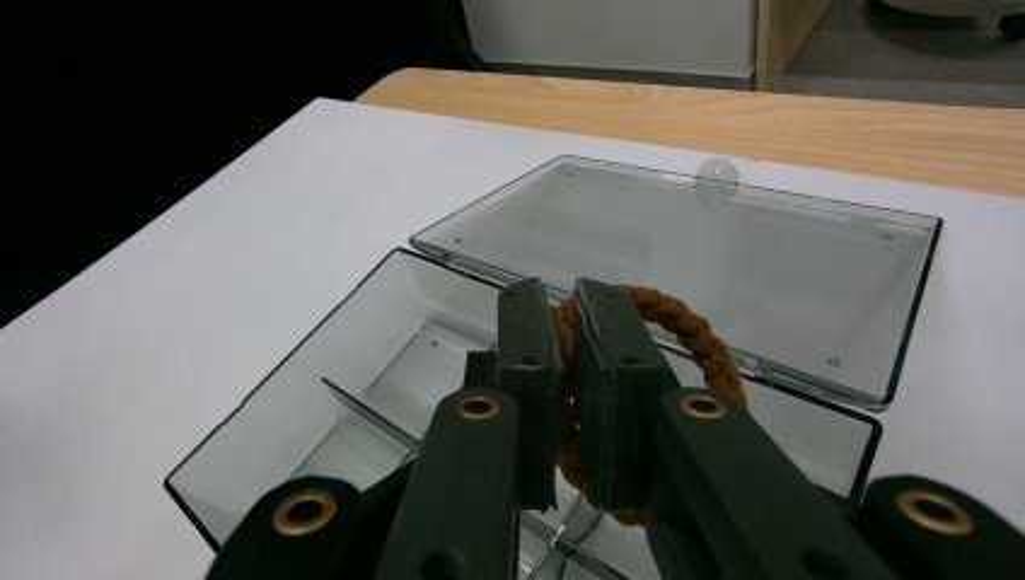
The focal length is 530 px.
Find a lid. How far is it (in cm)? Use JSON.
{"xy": [798, 269], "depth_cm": 21.3}
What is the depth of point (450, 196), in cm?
32.5
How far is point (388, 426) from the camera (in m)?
0.20
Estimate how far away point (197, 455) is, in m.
0.18
